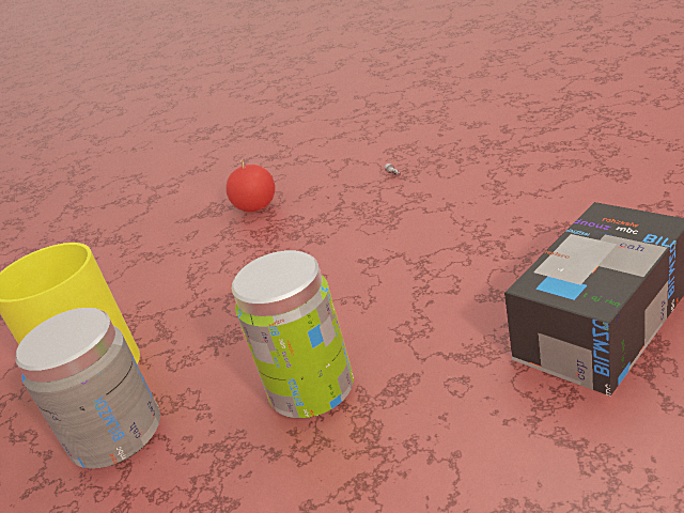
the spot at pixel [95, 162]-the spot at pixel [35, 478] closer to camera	spot at pixel [35, 478]
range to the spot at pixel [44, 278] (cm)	63.1
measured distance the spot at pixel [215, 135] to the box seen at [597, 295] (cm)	79.4
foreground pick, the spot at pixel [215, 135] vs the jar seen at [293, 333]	jar seen at [293, 333]
